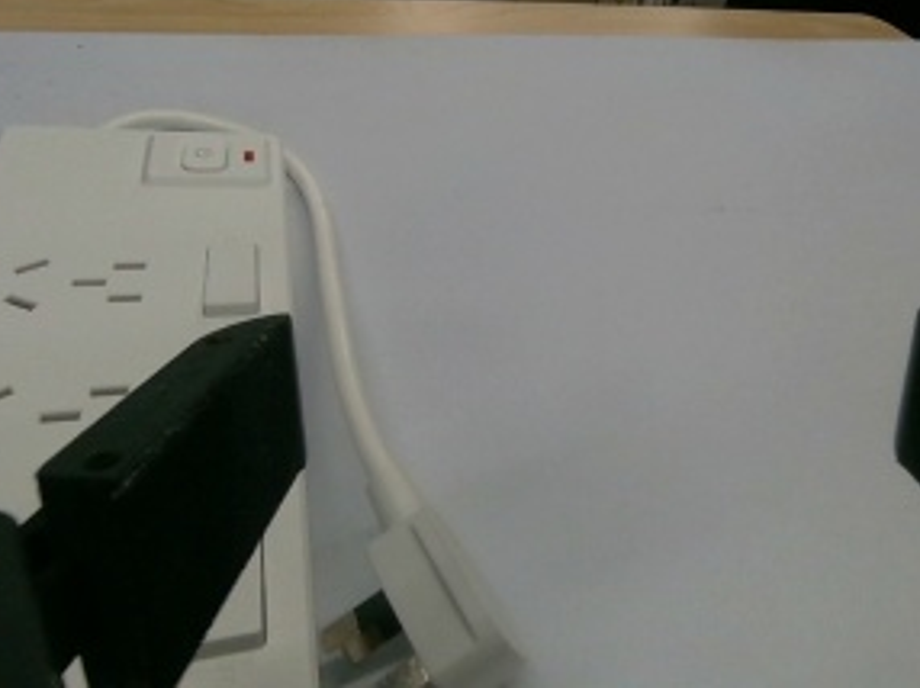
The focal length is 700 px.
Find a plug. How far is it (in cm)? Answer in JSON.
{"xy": [435, 606], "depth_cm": 13.7}
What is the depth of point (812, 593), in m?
0.20
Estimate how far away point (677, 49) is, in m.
0.46
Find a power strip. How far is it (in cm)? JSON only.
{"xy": [117, 252], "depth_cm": 19.6}
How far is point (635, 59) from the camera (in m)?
0.43
